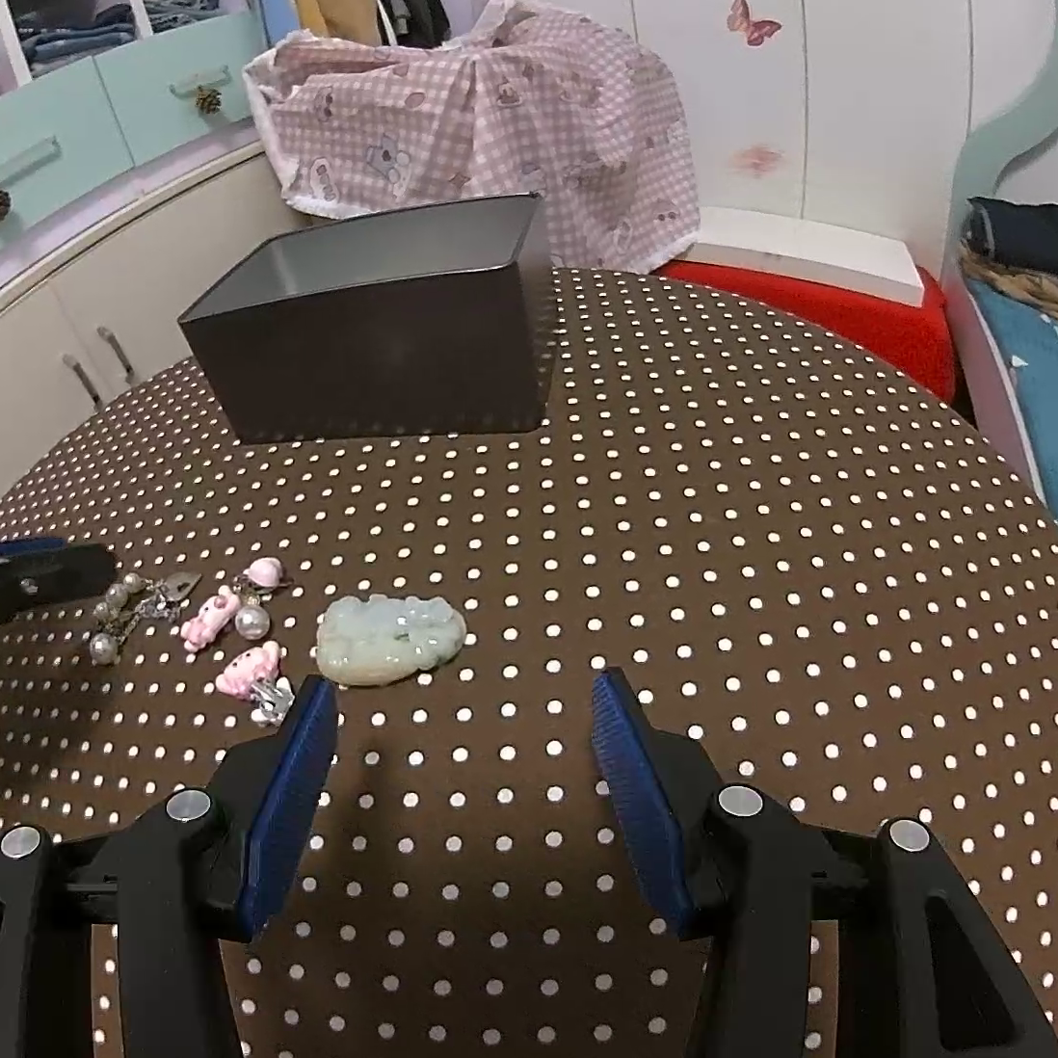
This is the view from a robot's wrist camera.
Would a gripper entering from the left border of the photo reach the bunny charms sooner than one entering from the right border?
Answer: Yes.
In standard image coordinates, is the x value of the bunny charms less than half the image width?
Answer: Yes.
